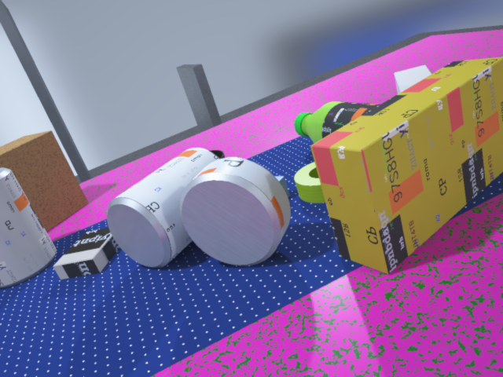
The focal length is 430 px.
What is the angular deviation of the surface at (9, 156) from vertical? About 0°
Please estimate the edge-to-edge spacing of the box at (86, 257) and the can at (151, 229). About 31mm
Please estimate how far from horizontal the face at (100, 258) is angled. About 90°
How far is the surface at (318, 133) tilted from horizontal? About 76°
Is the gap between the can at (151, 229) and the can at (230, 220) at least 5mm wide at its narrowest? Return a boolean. True
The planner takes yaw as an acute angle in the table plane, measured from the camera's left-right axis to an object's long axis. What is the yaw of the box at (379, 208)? About 37°
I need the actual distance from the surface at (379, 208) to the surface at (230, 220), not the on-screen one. About 112mm
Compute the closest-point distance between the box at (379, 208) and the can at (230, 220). About 35mm
